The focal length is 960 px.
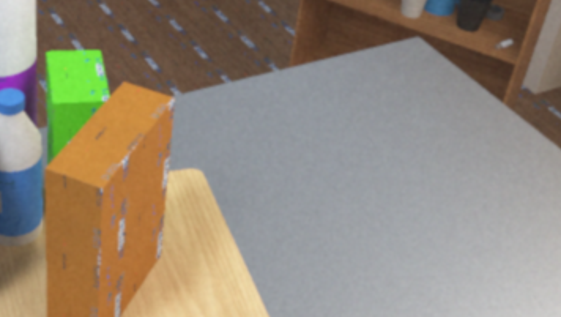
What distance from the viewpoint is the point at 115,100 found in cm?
92.7

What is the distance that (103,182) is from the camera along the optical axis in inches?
32.71

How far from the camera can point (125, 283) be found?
979mm

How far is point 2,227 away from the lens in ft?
3.41

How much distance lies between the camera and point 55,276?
0.91m

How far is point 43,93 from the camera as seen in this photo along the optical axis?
9.370 feet

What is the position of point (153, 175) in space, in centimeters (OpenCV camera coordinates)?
(-12.7, 1.8, 95.7)

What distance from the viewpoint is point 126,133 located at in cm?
88.9

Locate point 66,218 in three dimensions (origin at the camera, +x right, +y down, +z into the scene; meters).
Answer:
(-0.194, 0.055, 0.862)

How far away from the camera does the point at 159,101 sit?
935 millimetres

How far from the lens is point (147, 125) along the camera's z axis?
0.90m
